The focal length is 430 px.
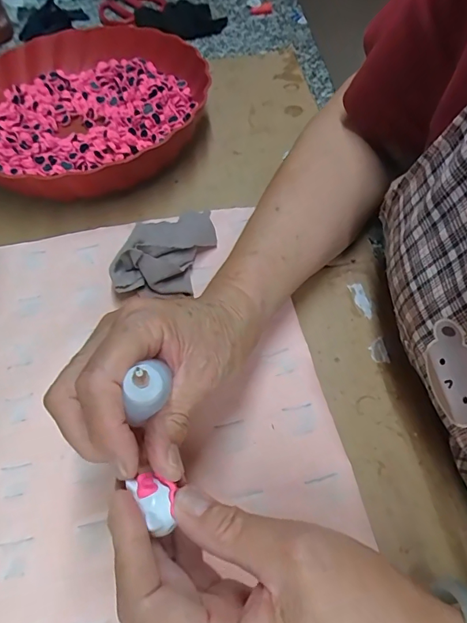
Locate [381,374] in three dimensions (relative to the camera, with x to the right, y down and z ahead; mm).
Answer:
(99, 42, 284)

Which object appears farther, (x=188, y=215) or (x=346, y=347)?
(x=188, y=215)

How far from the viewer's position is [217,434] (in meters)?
0.264

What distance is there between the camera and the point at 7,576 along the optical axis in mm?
223

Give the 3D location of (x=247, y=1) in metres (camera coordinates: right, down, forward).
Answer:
(0.019, -0.445, 0.633)

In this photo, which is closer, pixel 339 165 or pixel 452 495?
pixel 452 495

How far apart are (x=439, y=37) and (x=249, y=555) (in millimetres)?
270

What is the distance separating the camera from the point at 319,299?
0.320 m

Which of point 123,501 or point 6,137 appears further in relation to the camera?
point 6,137

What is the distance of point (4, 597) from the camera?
0.217m

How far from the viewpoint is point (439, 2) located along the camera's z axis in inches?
8.76

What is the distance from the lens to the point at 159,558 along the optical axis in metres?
0.168

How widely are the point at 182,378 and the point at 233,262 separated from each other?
9.7 centimetres

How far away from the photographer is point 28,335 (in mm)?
312

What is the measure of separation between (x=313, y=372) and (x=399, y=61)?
19.8 cm

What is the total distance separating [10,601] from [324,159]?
33.3cm

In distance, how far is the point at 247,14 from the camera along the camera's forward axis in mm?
614

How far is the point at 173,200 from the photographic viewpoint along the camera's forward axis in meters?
0.388

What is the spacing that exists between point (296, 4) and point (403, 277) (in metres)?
0.557

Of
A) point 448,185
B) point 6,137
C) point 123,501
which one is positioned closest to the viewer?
point 123,501

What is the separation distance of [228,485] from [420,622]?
0.400 feet

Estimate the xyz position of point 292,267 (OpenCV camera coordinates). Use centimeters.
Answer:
(3.9, -2.8, 28.1)

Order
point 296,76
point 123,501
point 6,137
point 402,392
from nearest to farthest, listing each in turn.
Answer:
point 123,501 → point 402,392 → point 6,137 → point 296,76
